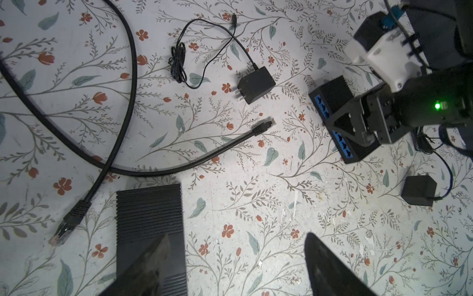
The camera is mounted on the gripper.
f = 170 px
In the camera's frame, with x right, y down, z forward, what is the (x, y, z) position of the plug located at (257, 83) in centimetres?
[3.2, -9.3, 25.7]

